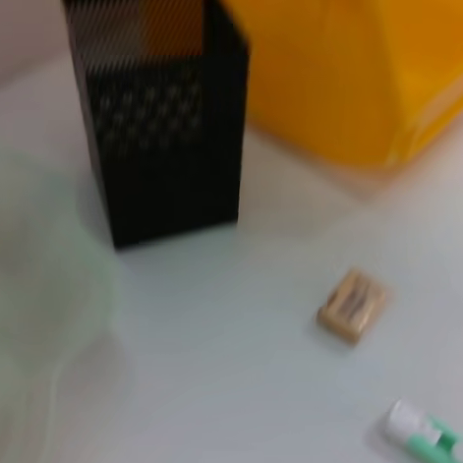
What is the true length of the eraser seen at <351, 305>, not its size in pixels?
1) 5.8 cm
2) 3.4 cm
2

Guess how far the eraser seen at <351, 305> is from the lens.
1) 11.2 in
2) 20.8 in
1

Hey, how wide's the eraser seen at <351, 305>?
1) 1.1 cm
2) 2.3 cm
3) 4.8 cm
2

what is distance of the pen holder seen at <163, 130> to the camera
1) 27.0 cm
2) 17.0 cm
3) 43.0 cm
1

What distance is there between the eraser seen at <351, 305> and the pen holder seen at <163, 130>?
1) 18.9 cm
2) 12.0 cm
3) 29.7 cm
2

